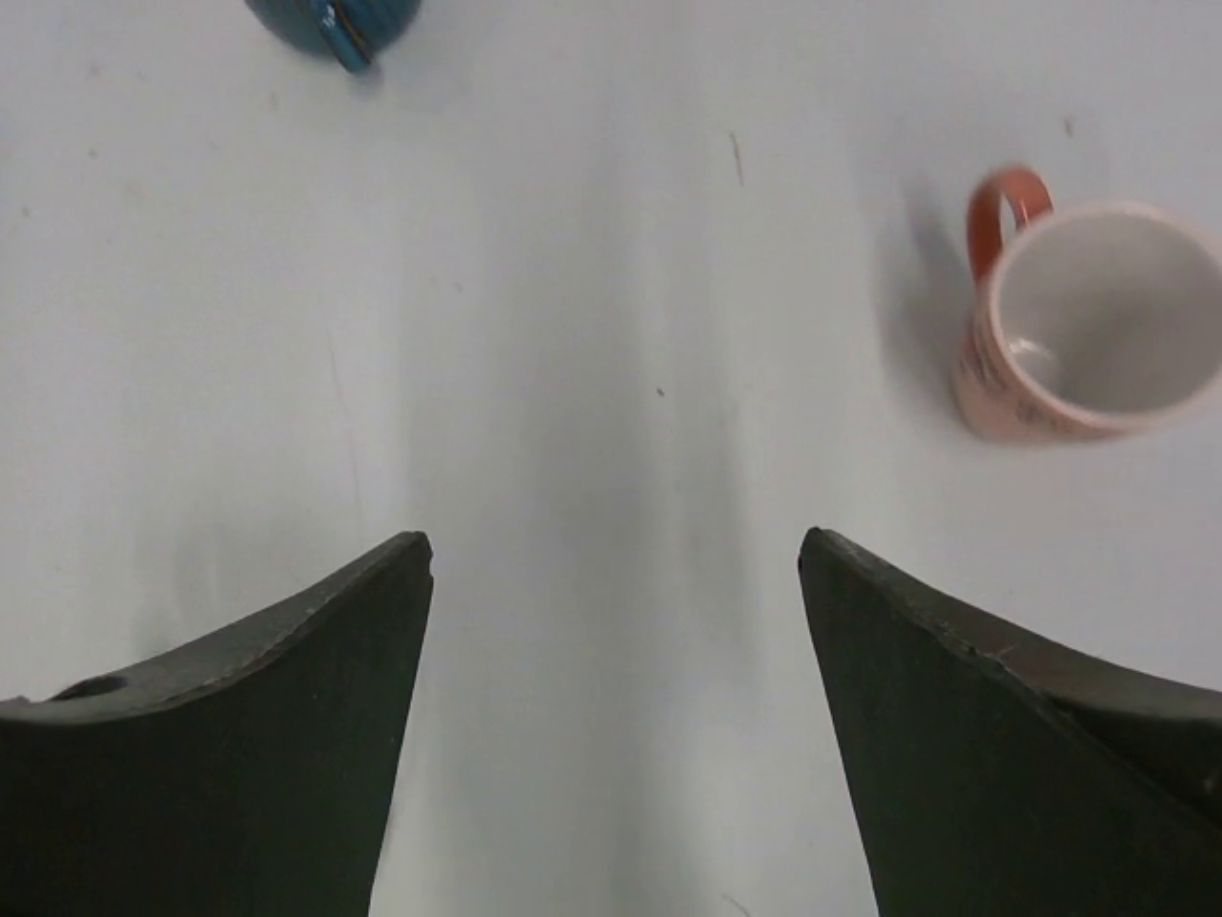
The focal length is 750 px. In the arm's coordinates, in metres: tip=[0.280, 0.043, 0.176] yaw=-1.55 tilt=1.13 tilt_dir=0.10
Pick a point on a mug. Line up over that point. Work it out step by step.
Mug: pixel (1093, 342)
Going straight down, the gripper lands at: (688, 595)
Offset right in the image ≈ 0.154 m
Offset up in the image ≈ 0.088 m
Image right, in the arm's axes = (cos(yaw), sin(yaw)) = (cos(-1.55), sin(-1.55)) = (0.021, -1.000)
Image up, in the arm's axes = (-sin(yaw), cos(yaw)) = (1.000, 0.021)
Move = offset right * image right + offset up * image up = 0.154 * (0.021, -1.000) + 0.088 * (1.000, 0.021) = (0.091, -0.152) m
Goal = tip + move = (0.280, 0.043) + (0.091, -0.152) = (0.371, -0.109) m
Length of the move = sqrt(0.091^2 + (-0.152)^2) = 0.177 m
Lined up already (within 0.02 m)? 0.177 >= 0.02, so no
